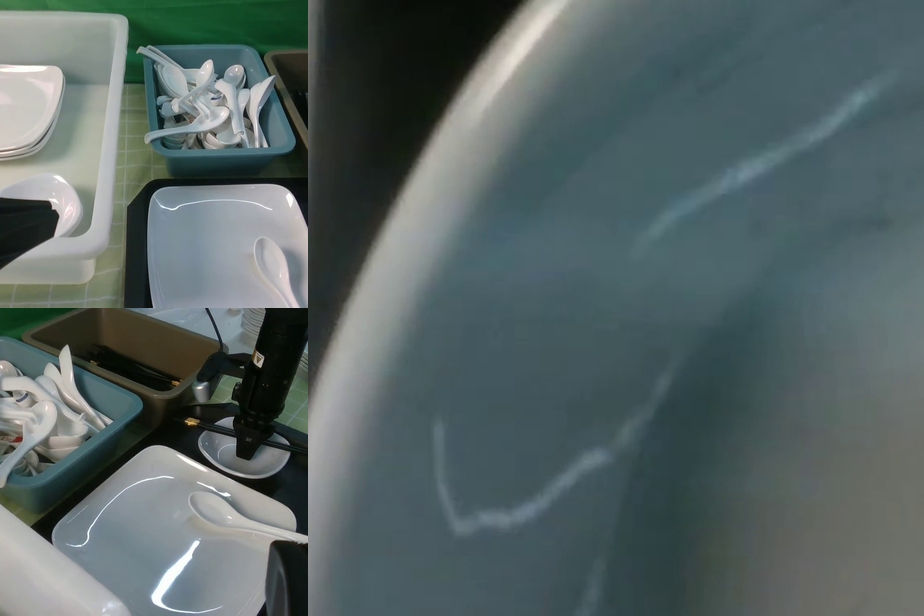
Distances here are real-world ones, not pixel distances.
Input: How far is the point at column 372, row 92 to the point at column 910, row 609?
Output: 6.4 cm
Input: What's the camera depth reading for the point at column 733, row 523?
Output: 12.4 cm
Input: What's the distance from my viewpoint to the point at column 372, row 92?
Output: 11.2 cm
